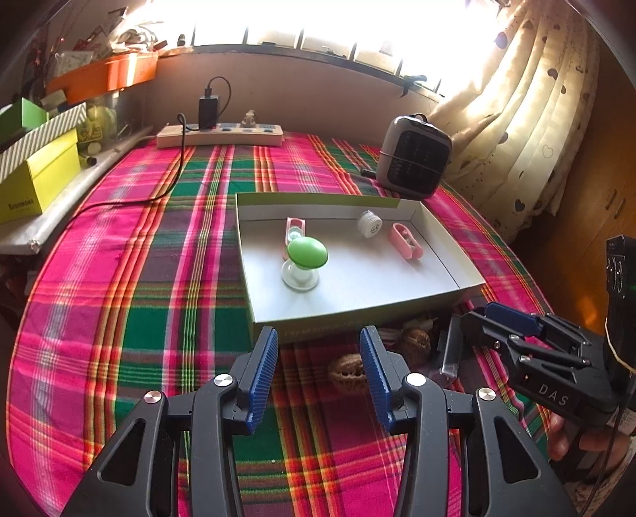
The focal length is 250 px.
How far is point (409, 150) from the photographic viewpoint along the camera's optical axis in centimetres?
33.4

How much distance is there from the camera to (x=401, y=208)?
0.993 ft

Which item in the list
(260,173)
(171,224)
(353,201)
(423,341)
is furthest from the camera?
(260,173)

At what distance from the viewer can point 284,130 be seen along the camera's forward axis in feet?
1.84

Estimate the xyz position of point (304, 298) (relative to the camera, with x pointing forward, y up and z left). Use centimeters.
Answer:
(19.8, -2.2, 1.1)

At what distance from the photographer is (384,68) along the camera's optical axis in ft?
1.56

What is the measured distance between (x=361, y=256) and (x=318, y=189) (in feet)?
0.44

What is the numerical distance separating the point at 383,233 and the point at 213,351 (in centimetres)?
22.9

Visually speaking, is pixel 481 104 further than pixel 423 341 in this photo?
Yes

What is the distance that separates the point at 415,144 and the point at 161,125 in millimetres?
607

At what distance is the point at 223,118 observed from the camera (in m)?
0.50

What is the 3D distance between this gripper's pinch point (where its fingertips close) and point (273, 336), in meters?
0.03

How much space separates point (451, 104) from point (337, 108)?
31.4 centimetres

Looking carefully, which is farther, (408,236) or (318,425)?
(408,236)

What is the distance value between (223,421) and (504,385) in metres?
0.26

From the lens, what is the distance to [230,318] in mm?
173

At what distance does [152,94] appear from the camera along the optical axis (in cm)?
38.9

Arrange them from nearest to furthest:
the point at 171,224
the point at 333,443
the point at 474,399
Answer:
the point at 474,399 → the point at 333,443 → the point at 171,224

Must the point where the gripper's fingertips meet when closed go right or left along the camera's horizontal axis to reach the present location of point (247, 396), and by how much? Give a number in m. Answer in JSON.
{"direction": "left", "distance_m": 0.023}

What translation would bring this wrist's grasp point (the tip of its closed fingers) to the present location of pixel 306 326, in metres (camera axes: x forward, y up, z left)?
(0.023, -0.001, 0.007)

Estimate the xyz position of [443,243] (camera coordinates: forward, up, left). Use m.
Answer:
(0.275, 0.034, -0.155)

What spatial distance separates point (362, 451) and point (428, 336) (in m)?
0.10

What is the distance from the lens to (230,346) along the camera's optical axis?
0.16 meters

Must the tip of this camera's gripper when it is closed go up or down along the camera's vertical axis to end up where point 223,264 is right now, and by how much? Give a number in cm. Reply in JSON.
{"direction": "up", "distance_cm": 4.0}

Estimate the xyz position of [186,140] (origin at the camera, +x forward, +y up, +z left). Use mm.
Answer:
(363, 244, 246)

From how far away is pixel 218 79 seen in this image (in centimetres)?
42.8
